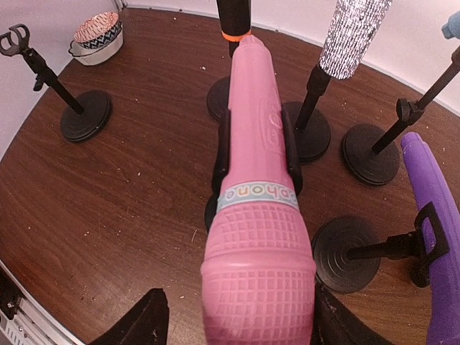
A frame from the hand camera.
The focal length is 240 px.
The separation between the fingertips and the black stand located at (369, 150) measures 14 inches.
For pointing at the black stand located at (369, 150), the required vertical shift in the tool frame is down.
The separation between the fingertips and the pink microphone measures 1 inch.
